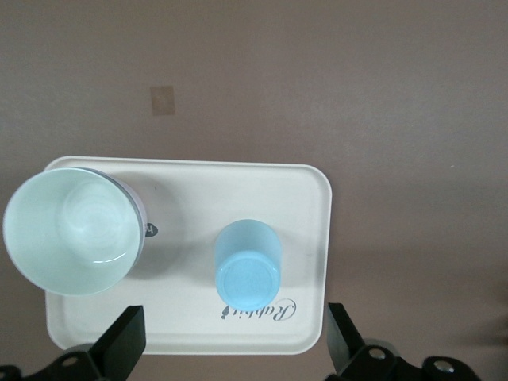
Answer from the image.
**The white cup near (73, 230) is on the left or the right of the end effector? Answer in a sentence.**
Relative to my fingers, the white cup near (73, 230) is on my left.

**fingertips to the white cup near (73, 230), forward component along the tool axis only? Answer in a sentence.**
The gripper's remaining advance to be level with the white cup near (73, 230) is 15.2 cm.

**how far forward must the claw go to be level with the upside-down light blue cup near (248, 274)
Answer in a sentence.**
The forward offset of the upside-down light blue cup near (248, 274) from the gripper's fingertips along the approach axis is 10.0 cm.

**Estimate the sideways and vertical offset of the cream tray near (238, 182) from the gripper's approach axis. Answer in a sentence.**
To center the cream tray near (238, 182) on the tool axis, the gripper moves 0.9 cm left and 5.9 cm up.

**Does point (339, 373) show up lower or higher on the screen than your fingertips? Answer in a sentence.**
In the picture, point (339, 373) appears lower than the fingertips.

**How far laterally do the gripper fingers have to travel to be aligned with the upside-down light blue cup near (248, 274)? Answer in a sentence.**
The sideways correction needed to align the end effector with the upside-down light blue cup near (248, 274) is 0.3 cm right.

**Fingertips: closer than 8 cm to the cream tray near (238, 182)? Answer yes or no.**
No.

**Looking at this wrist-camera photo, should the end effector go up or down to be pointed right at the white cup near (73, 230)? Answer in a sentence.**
In this camera frame, the fingers aim at the white cup near (73, 230) once they move up.

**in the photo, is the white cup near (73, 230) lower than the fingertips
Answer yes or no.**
No.

